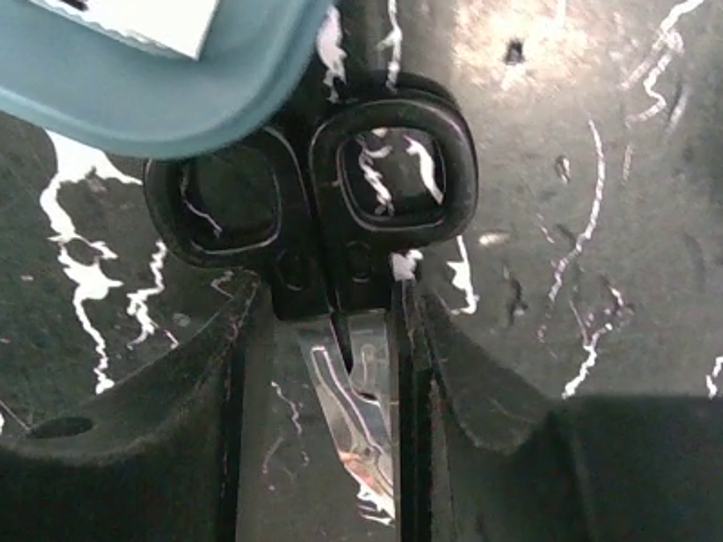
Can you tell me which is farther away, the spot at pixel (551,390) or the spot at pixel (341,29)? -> spot at pixel (551,390)
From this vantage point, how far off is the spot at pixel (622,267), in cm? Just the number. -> 15.2
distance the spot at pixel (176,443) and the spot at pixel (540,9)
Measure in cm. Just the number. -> 9.2
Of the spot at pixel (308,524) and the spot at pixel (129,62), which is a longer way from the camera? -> spot at pixel (308,524)
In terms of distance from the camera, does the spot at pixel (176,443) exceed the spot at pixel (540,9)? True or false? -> false
